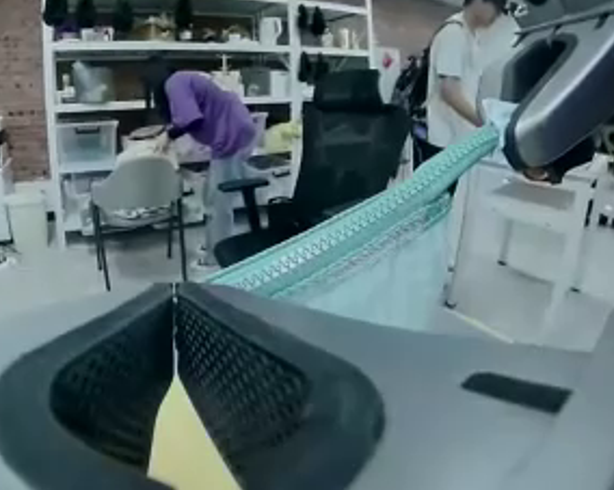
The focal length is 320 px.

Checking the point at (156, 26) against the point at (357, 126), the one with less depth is the point at (357, 126).
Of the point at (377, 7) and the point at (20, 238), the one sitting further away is the point at (377, 7).
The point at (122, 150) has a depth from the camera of 2.26 m.
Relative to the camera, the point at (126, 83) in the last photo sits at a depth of 2.13 m.
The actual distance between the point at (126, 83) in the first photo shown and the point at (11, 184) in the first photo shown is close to 1.31 m.
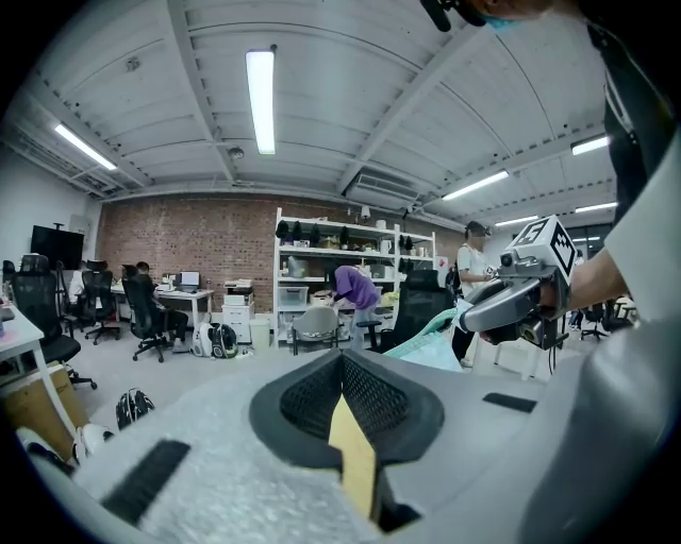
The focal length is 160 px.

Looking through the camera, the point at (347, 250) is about 2.68 m away.
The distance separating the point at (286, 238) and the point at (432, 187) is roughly 2.88 m.
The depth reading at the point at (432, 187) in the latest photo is 2.70 m.
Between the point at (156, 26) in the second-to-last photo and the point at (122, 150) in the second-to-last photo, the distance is 1.06 m.
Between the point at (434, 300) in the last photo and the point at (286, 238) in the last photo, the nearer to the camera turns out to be the point at (434, 300) in the last photo.
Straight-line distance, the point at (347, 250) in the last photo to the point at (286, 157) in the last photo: 1.86 m.
